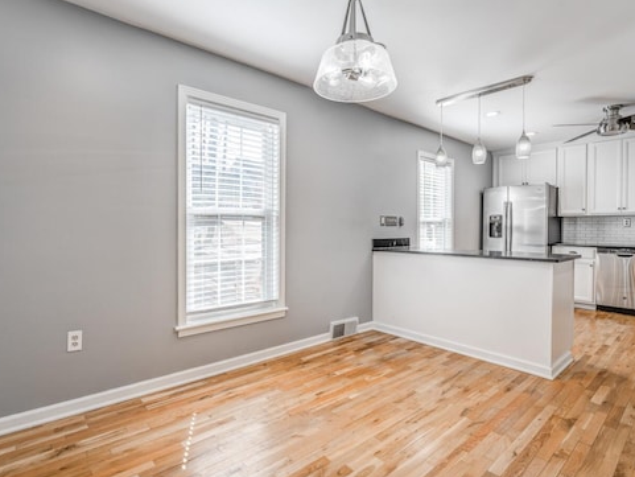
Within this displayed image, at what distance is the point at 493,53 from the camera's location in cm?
275

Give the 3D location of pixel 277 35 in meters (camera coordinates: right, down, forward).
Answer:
(-0.28, -1.44, 2.56)

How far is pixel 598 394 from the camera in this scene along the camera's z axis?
8.24ft

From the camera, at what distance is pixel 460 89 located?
3.50m

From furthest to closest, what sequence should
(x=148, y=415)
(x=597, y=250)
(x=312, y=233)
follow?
1. (x=597, y=250)
2. (x=312, y=233)
3. (x=148, y=415)

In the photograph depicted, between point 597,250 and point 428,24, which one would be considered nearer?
point 428,24

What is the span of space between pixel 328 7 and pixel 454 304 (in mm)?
2668

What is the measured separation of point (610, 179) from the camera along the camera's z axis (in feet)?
16.4

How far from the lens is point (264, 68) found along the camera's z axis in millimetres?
3075

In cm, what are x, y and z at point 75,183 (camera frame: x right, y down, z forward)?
(-149, -35, 230)

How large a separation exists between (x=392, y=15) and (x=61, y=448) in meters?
3.14

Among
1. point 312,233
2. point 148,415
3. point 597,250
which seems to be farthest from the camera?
point 597,250

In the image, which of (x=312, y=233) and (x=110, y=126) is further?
(x=312, y=233)

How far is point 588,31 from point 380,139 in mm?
2148

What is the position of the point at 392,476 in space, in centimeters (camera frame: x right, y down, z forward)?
(36, 113, 173)

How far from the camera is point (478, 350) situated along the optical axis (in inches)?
126

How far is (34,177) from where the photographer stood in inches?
85.6

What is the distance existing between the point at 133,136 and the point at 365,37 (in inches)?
69.2

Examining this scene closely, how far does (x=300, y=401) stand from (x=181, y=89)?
7.77 ft

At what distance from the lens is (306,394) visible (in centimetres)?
257

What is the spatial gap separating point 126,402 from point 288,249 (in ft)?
5.40

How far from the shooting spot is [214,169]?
284 centimetres

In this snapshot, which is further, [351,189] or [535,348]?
[351,189]
